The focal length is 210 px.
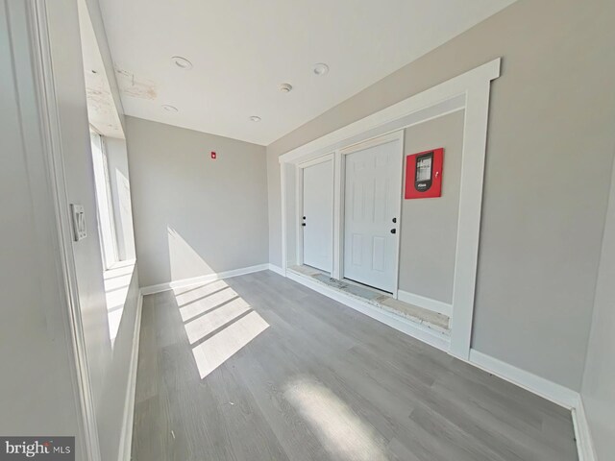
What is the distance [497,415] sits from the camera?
131 cm

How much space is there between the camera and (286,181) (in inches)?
151

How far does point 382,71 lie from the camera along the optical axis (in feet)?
6.88

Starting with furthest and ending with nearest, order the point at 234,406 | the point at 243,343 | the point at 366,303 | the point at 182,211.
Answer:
the point at 182,211 > the point at 366,303 > the point at 243,343 > the point at 234,406

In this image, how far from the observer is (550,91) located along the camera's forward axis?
134 centimetres

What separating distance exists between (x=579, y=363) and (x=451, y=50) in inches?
93.6

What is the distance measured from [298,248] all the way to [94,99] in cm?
311

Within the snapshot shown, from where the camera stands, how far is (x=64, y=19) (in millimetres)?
755

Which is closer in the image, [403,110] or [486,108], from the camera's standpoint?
[486,108]

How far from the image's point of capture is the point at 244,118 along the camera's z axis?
304 cm

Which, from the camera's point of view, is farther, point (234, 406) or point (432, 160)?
point (432, 160)

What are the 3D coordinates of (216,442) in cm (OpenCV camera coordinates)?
(-50, 116, 117)

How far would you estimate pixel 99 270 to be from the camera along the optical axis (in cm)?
101

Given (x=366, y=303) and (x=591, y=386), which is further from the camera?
(x=366, y=303)

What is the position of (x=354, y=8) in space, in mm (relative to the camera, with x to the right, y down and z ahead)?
(324, -1547, 1484)

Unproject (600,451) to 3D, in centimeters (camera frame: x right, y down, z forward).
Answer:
(133, 101, 97)

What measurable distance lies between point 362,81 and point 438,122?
34.9 inches

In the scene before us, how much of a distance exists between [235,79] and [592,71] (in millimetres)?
2642

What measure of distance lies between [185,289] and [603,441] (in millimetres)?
4075

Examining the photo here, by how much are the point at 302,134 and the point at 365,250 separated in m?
2.00

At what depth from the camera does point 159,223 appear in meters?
3.23

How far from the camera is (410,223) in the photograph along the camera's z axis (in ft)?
7.83

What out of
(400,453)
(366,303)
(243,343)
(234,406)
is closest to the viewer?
(400,453)
